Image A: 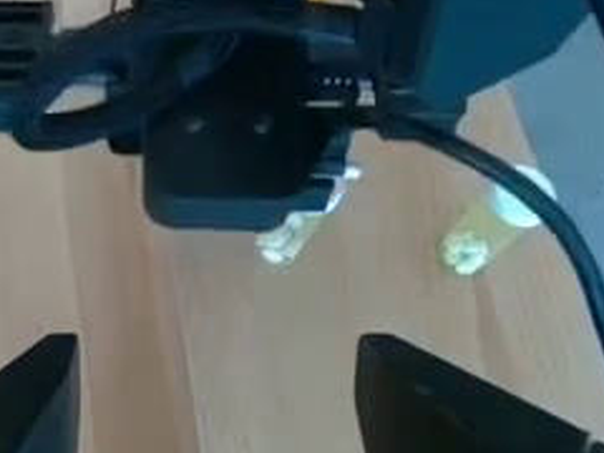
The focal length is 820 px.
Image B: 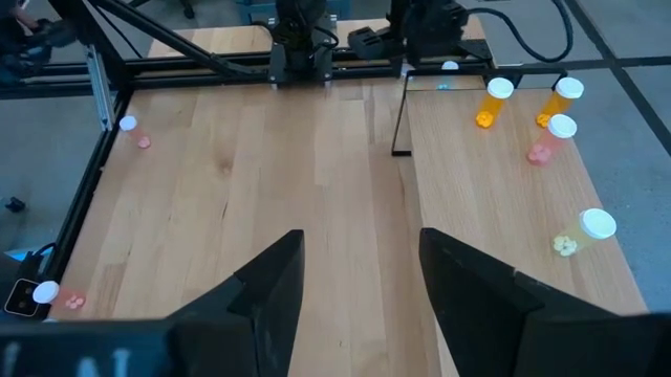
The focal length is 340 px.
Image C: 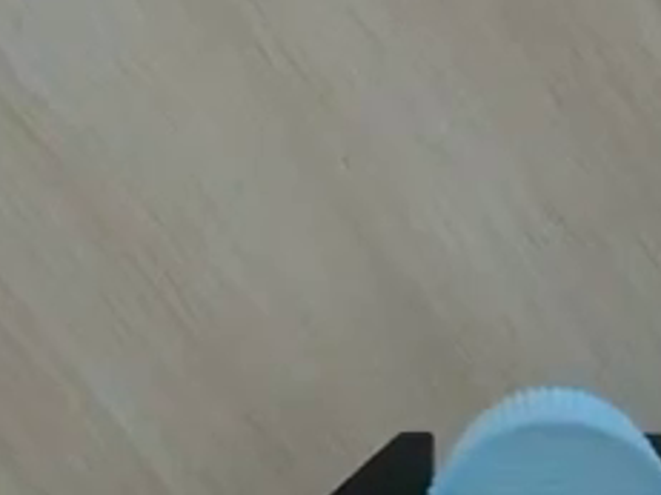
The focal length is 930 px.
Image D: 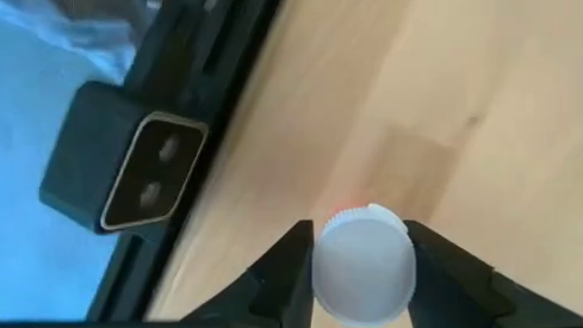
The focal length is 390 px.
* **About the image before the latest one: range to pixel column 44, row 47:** 160 millimeters
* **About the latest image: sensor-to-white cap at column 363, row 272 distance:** 83 millimeters
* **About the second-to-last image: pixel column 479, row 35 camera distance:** 150 millimeters
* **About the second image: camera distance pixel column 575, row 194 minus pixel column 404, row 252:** -132 millimeters
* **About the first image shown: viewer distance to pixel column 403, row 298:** 390 millimeters
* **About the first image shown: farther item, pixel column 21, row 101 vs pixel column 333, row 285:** pixel column 333, row 285
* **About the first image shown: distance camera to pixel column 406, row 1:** 173 millimeters
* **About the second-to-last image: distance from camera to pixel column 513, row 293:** 143 millimeters
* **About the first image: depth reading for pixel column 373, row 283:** 389 millimeters
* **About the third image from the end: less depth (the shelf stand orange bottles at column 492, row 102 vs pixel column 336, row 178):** the shelf stand orange bottles at column 492, row 102
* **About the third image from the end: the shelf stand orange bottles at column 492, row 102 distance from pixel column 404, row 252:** 236 millimeters
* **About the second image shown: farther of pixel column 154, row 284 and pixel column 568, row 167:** pixel column 154, row 284
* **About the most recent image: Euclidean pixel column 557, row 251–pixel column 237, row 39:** 159 millimeters
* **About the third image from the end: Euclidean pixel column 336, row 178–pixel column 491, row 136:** 249 millimeters
